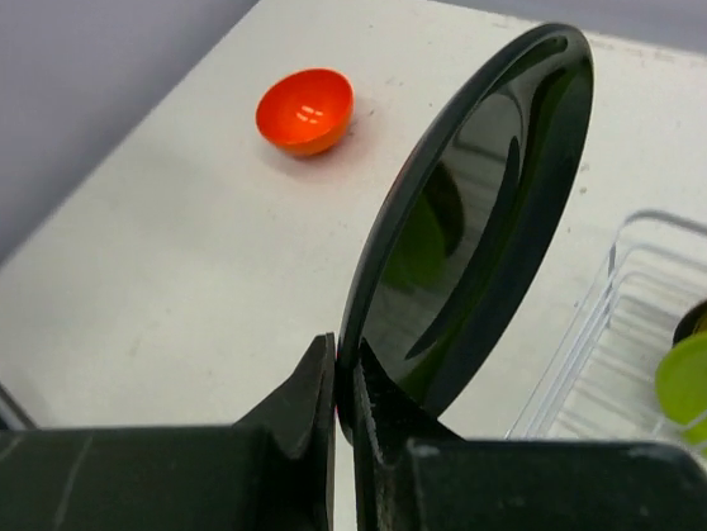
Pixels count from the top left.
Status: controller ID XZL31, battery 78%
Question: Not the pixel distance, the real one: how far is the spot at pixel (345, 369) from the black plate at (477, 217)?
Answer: 9.1 cm

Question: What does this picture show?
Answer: A gripper holds a dark, shiny plate over a white surface, with an orange bowl behind it and a white wire rack holding a green item to the right.

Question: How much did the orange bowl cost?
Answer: Can't tell from the photo.

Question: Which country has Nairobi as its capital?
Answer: Nairobi is the capital of Kenya.

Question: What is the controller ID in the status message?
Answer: The controller ID is XZL31.

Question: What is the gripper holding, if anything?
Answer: It is holding a dark, glossy plate by its edge.

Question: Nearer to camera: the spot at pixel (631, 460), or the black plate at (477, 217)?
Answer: the spot at pixel (631, 460)

